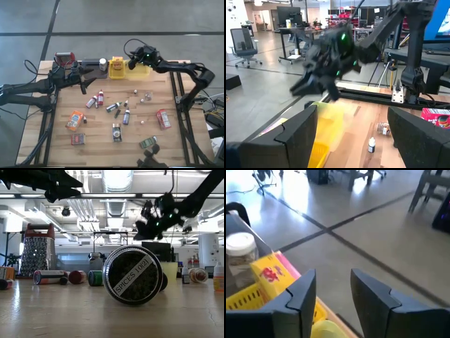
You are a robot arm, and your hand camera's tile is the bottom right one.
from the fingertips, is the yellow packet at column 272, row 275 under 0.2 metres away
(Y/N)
Y
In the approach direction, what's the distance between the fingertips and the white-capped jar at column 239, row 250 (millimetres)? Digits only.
127
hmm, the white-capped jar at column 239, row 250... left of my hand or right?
left
